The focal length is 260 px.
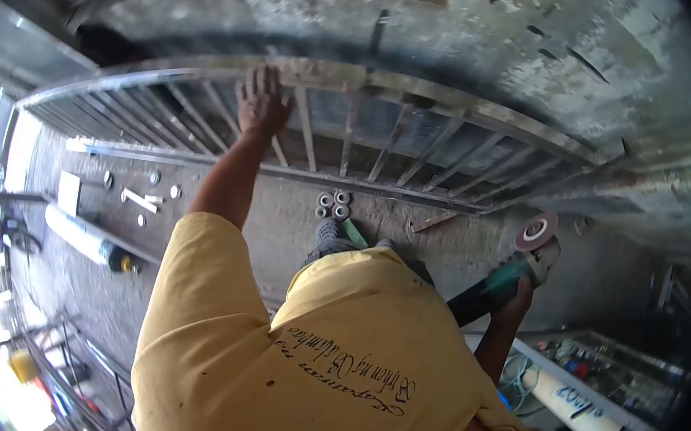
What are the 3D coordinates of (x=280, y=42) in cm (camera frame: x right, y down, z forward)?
(-15.9, -42.7, 52.6)

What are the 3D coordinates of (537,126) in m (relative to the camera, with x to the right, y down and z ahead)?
(0.544, -0.240, 0.554)

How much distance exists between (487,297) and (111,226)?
176.4cm

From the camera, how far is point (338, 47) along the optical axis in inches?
20.26

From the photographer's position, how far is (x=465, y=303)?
0.427 m

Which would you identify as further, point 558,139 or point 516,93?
point 558,139

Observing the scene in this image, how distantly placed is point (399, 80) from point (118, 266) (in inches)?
63.75

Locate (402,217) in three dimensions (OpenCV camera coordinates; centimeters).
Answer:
(28.9, 1.2, 129.4)

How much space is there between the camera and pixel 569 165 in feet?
2.203

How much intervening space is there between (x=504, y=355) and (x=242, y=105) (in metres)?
0.686

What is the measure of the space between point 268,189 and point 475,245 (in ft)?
3.732

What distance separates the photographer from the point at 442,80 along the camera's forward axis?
537 mm

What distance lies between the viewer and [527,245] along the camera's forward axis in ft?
1.189

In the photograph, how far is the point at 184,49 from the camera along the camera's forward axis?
54.9 cm

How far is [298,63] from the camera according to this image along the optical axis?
569 mm

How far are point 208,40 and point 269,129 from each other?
393 millimetres

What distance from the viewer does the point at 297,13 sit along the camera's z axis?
0.409 meters

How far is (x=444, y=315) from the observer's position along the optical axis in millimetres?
308

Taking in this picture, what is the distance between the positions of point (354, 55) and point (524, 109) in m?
0.462
